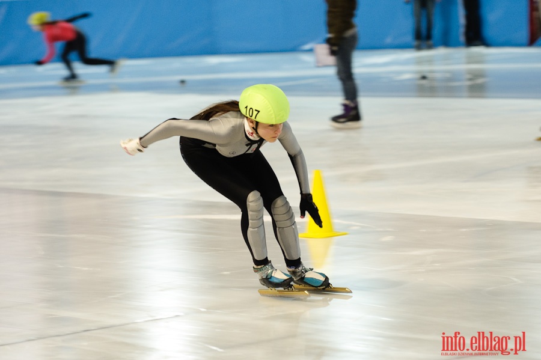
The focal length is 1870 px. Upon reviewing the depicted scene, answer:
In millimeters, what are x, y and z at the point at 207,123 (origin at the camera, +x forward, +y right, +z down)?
(9562, -322, -290)

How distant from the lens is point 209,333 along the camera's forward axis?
27.6ft

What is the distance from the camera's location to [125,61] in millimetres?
63250

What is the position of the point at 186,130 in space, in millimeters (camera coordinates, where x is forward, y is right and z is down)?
(9477, -429, -253)

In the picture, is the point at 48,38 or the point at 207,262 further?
the point at 48,38

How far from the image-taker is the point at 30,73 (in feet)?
184

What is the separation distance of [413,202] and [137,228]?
235 cm

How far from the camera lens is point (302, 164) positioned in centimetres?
992

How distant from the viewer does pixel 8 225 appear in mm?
14023

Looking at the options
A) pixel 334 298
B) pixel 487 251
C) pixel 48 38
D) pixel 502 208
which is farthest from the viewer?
pixel 48 38

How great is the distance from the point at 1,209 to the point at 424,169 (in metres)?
4.26

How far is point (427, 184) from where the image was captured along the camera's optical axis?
630 inches

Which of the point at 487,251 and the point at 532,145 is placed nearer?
the point at 487,251

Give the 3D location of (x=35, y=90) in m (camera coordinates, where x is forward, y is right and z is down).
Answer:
(42.03, -5.29, -2.02)

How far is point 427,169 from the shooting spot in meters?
17.4

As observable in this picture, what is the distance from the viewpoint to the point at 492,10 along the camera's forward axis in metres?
53.0

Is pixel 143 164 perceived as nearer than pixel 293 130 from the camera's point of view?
Yes

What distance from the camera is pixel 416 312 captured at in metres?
8.84

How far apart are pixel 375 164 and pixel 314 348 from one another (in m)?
10.6

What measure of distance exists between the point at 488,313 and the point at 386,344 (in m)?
0.95

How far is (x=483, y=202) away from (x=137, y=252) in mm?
3463

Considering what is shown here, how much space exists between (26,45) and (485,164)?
47461mm

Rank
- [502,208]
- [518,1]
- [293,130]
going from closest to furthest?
[502,208], [293,130], [518,1]
